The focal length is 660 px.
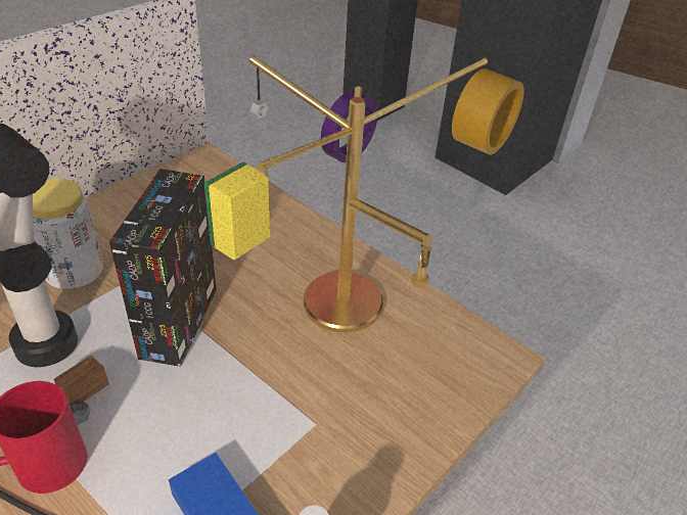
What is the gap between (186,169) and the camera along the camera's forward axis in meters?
1.25

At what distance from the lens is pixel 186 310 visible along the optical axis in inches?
35.25

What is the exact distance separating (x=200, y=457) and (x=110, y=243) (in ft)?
0.91

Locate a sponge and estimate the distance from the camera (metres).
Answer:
(237, 209), 0.695 metres

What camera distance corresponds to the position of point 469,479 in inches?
58.74

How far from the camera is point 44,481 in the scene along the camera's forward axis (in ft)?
2.48

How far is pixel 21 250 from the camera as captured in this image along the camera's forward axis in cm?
78.3

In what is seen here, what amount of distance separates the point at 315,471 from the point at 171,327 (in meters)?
0.26

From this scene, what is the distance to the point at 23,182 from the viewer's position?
73.8 cm

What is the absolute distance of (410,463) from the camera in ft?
2.68

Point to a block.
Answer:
(83, 380)

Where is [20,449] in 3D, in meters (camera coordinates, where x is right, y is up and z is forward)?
(-0.334, -0.199, 0.709)

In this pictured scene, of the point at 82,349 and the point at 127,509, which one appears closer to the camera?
the point at 127,509

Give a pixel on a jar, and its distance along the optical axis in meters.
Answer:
[66, 234], 0.940 meters

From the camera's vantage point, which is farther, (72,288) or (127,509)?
(72,288)

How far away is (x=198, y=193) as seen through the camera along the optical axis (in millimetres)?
869

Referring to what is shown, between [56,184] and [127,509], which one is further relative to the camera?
[56,184]

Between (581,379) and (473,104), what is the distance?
46.03 inches

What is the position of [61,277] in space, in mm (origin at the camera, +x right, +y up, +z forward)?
(-407, -29, 986)

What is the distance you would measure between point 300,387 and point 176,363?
17.0 cm
